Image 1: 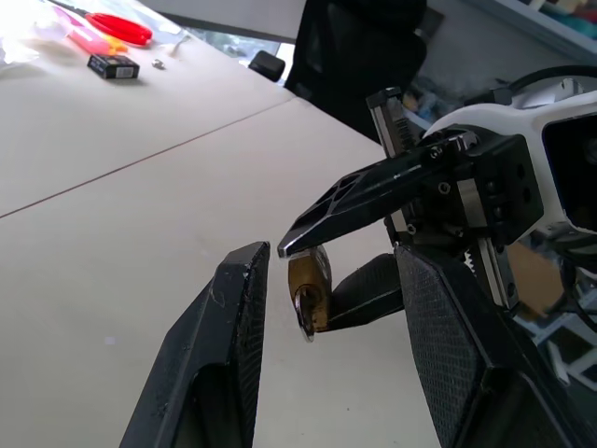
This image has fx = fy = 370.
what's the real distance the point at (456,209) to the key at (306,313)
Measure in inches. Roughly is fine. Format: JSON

{"estimate_in": 3}

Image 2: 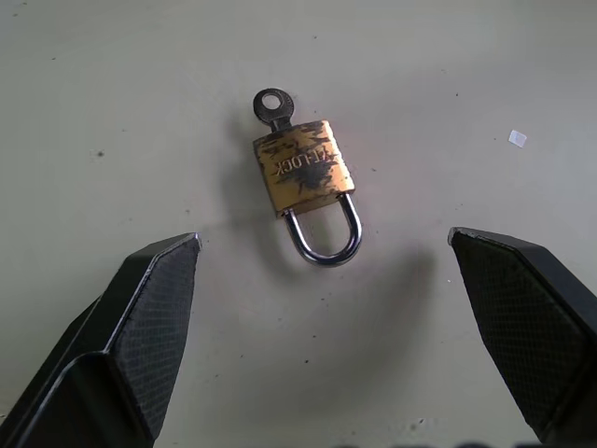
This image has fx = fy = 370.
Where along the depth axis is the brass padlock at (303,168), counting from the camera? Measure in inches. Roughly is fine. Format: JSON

{"estimate_in": 4}

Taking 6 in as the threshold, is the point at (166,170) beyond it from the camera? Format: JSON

{"estimate": false}

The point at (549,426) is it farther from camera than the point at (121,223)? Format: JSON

{"estimate": false}

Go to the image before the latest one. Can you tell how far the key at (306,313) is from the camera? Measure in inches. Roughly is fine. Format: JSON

{"estimate_in": 5}

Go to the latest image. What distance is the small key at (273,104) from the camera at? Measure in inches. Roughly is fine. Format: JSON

{"estimate_in": 5}

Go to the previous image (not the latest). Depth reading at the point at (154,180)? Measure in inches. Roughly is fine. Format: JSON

{"estimate_in": 12}

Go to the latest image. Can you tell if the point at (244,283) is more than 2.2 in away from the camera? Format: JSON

{"estimate": true}

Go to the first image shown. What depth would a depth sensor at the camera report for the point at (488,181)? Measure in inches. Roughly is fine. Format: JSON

{"estimate_in": 5}

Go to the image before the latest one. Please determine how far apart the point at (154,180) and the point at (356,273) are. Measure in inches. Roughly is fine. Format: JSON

{"estimate_in": 9}

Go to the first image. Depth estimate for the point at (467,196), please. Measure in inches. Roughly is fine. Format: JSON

{"estimate_in": 5}

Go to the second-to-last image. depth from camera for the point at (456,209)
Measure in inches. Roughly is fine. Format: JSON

{"estimate_in": 6}

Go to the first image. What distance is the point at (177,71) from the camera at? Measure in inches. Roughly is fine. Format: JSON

{"estimate_in": 20}

